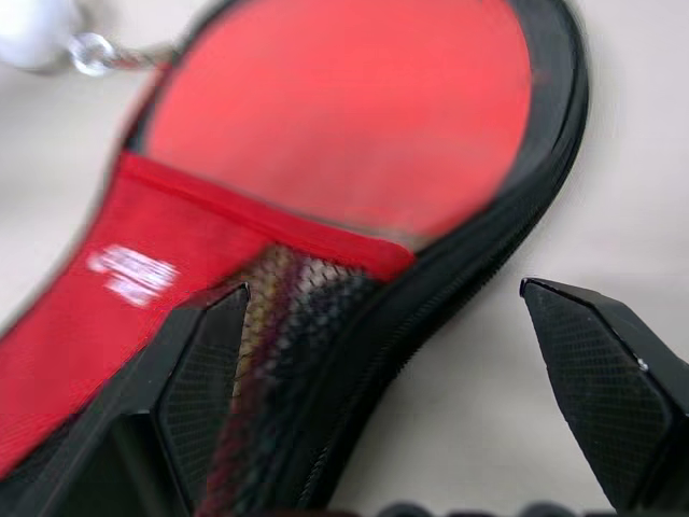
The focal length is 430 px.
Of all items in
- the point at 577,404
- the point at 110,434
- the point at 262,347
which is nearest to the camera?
the point at 110,434

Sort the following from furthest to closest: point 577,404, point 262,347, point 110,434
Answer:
point 262,347
point 577,404
point 110,434

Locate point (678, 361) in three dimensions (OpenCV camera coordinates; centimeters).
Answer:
(5.4, 1.7, 6.6)

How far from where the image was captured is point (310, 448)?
0.110 meters

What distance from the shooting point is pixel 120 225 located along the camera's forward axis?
16.8 centimetres

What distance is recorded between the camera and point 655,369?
63 millimetres

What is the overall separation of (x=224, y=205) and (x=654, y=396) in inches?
5.22

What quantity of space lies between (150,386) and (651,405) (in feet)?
0.240

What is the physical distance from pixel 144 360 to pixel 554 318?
0.266 feet

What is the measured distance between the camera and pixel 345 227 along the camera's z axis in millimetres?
143

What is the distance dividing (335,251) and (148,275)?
0.236ft

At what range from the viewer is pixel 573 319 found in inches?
3.27

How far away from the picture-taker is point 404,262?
4.96 inches

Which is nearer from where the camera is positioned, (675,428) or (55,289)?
(675,428)

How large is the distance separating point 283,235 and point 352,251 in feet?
0.082

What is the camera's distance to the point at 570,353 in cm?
8.4

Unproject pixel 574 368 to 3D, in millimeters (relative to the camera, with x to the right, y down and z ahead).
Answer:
(47, 23, 83)

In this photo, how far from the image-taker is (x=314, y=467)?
0.110 m

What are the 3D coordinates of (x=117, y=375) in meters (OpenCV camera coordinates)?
(-0.033, 0.018, 0.064)

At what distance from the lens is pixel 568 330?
8.5cm

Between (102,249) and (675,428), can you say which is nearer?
(675,428)
